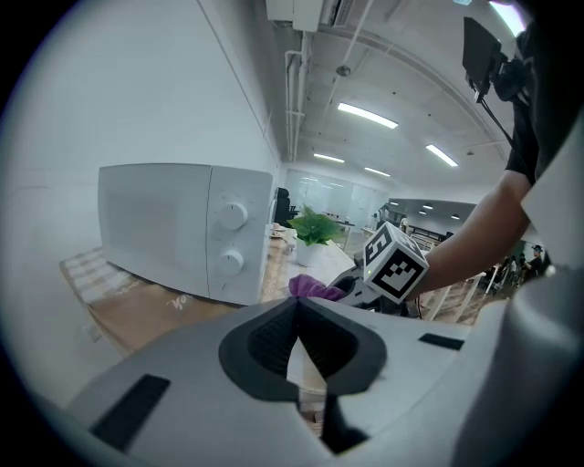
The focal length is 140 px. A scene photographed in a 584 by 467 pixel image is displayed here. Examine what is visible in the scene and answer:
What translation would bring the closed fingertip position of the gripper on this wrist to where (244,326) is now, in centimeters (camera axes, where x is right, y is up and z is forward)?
(-3.3, 0.6, -5.2)

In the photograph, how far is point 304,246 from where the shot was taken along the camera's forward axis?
47.0 cm

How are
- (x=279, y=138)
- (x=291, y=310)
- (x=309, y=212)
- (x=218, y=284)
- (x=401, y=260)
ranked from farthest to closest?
(x=279, y=138), (x=309, y=212), (x=218, y=284), (x=401, y=260), (x=291, y=310)

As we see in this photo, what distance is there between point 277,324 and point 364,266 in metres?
0.15

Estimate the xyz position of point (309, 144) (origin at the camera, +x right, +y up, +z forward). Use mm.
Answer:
(626, 3478, 4985)

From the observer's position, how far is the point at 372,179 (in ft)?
16.87

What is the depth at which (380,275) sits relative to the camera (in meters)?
0.15

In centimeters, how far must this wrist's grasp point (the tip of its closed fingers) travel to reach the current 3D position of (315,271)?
37.3

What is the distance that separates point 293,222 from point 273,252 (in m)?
0.19

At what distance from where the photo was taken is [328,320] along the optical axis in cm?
6.8

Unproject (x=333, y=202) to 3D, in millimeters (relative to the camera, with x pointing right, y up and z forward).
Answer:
(1600, 1141, 5423)

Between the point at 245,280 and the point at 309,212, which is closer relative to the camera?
the point at 245,280

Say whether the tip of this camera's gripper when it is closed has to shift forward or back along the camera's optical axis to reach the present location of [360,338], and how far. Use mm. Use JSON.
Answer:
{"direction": "back", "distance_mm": 62}

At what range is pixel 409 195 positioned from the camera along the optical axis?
4685 millimetres

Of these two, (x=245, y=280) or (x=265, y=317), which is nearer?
(x=265, y=317)

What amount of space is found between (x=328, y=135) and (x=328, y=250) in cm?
504.5

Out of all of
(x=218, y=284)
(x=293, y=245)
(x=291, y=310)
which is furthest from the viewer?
(x=293, y=245)

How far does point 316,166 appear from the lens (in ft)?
17.24

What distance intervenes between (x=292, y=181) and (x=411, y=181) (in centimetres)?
516.5

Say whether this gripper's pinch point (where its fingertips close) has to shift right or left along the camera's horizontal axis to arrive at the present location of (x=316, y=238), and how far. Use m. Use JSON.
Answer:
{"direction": "right", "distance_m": 0.064}

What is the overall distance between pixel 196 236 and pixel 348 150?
6.07 metres

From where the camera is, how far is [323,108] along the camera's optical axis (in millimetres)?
3023

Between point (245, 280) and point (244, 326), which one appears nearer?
point (244, 326)

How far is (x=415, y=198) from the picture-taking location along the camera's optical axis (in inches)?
175.67

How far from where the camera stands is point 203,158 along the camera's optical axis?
3.074ft

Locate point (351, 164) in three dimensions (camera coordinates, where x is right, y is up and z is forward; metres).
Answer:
(2.371, 2.738, 5.114)

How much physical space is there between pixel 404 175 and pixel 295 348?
7046mm
